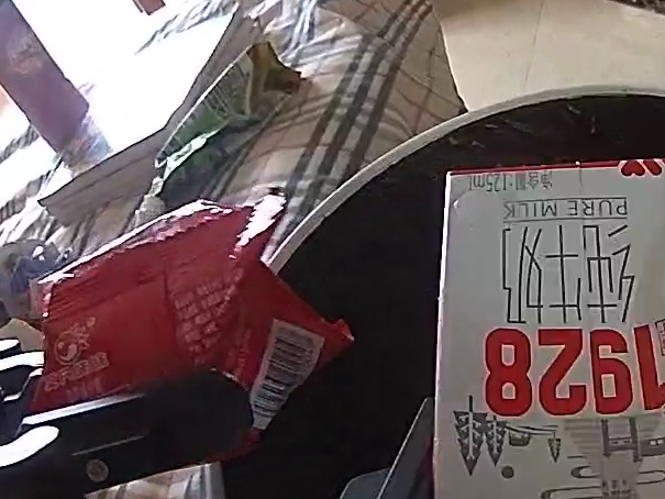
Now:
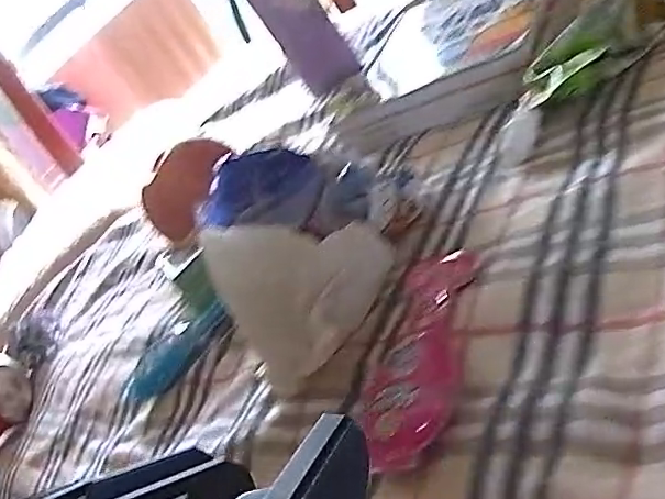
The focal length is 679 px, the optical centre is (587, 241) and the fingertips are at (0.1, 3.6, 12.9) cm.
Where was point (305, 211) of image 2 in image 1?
out of view
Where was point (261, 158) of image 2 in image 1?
out of view
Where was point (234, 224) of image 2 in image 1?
out of view
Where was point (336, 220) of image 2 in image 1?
[13, 310]
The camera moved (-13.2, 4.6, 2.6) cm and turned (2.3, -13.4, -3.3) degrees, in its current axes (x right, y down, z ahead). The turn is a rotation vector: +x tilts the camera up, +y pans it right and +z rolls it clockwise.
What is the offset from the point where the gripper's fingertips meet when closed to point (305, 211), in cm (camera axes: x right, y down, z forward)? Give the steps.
In image 1: out of view, so can't triangulate
Depth by eye ≈ 30.1 cm
Right of the camera ≈ -13.4 cm
Down from the camera ≈ -1.4 cm
Offset = (right, down, depth) − fingertips = (-13.4, -1.4, 30.1) − (0.1, 3.6, 12.9) = (-13.5, -5.0, 17.2) cm
Between the fingers? no
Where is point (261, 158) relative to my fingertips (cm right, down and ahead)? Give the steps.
In image 1: out of view, so can't triangulate
Depth by eye ≈ 29.8 cm
Right of the camera ≈ -15.7 cm
Down from the camera ≈ -4.0 cm
Offset = (right, down, depth) − fingertips = (-15.7, -4.0, 29.8) − (0.1, 3.6, 12.9) = (-15.8, -7.6, 16.9) cm
Between the fingers? no
